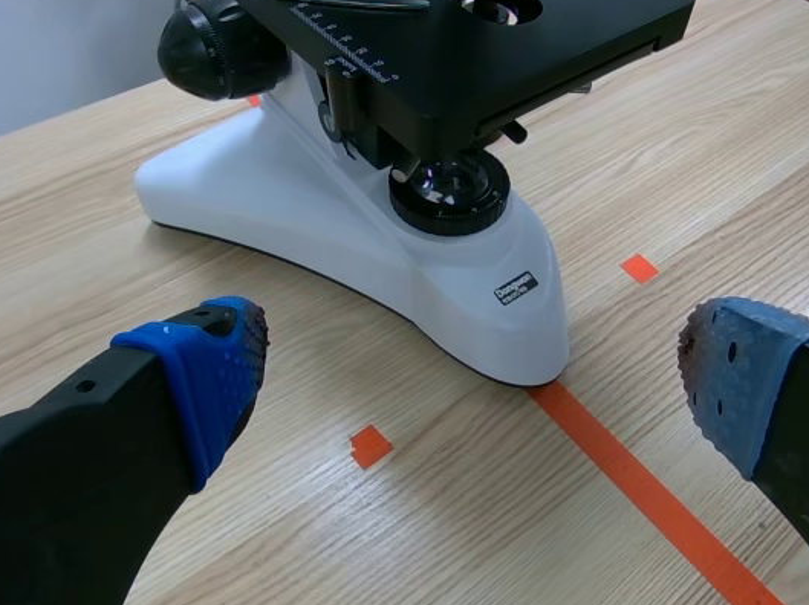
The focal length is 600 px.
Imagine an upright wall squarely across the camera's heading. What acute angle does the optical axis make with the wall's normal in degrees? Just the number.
52

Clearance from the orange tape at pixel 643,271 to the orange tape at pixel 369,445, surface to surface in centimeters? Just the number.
19.9

